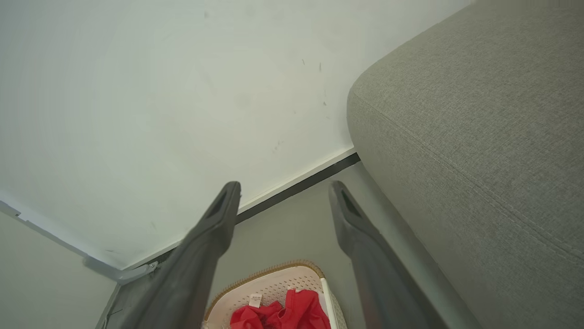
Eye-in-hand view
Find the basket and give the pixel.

(273, 285)

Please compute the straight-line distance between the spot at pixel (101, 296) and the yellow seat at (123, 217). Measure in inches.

not visible

